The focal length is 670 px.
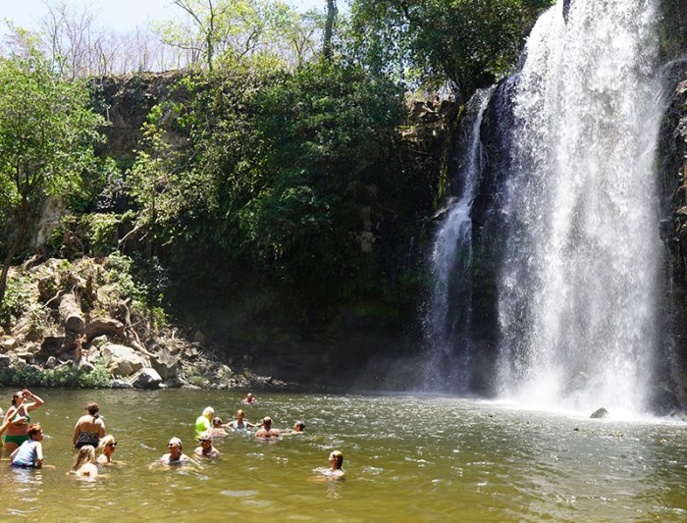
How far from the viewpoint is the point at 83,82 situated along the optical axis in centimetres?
3086

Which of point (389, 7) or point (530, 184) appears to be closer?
point (530, 184)

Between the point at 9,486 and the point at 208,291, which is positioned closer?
the point at 9,486

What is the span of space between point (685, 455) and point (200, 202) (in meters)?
22.7

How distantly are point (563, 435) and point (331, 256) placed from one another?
14168 mm

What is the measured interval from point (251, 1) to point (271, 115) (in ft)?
41.8

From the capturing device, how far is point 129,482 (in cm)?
890

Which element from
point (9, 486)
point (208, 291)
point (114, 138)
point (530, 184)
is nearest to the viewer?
point (9, 486)

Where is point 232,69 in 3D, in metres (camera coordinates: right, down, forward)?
(-5.43, -9.38, 32.53)

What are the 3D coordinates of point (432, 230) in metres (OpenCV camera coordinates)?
(3.49, -1.24, 26.25)

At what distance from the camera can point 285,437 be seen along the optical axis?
1299 centimetres

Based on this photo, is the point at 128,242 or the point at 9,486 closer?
the point at 9,486

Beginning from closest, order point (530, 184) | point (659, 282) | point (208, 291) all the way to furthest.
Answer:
point (659, 282) → point (530, 184) → point (208, 291)

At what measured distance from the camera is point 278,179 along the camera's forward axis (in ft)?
89.4

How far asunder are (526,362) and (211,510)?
55.0 ft

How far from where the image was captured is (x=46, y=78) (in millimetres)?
24516

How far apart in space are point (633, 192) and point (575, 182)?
2.34 meters

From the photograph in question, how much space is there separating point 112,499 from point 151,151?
29.7 meters

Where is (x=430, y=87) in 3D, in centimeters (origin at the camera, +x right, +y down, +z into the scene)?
(434, -867, 3331)

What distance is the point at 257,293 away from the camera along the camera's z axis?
28.5 meters

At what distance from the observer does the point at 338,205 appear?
26.1m

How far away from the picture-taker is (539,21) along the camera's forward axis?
88.5 feet

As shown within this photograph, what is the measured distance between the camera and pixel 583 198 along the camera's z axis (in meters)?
22.3
